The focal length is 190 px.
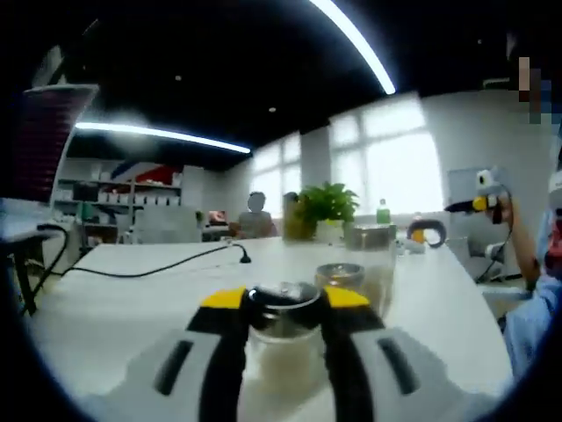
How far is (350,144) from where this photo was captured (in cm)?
270.6

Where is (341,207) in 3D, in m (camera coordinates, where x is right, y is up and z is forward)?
(0.320, 0.010, 1.039)

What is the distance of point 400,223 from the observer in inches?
82.76

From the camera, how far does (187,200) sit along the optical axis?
4.672m

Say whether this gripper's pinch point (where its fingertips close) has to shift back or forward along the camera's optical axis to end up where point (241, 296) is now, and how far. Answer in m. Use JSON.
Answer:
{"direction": "back", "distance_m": 0.029}

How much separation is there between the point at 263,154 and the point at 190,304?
436.8 centimetres

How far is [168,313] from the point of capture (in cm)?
18.5

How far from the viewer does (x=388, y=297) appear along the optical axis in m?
0.243

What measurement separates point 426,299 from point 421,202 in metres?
2.329

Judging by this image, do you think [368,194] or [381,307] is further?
[368,194]

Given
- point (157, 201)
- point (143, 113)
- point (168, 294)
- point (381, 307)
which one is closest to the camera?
point (381, 307)

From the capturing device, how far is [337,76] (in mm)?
2069

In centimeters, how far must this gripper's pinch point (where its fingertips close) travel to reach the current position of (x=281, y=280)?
28.6

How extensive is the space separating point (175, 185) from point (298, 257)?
16.362 feet

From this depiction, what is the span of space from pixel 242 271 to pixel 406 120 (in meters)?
2.831

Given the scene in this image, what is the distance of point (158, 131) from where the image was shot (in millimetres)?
2612

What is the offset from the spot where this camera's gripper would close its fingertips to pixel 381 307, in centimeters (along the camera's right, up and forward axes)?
(14.3, -9.5, 9.1)

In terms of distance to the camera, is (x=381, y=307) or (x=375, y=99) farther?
(x=375, y=99)

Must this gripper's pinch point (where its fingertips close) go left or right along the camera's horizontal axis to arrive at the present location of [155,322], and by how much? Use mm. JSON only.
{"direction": "left", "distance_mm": 163}

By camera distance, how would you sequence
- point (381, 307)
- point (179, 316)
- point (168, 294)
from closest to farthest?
point (179, 316) < point (381, 307) < point (168, 294)

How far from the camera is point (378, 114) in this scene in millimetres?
2329

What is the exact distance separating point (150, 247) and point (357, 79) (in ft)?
10.170

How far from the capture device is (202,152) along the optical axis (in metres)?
4.808

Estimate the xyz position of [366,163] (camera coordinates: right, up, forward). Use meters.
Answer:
(1.212, 0.688, 2.523)

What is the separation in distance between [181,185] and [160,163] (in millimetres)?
922

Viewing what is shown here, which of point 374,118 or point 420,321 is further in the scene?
point 374,118

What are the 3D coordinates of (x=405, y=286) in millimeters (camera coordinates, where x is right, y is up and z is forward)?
(229, -149, 275)
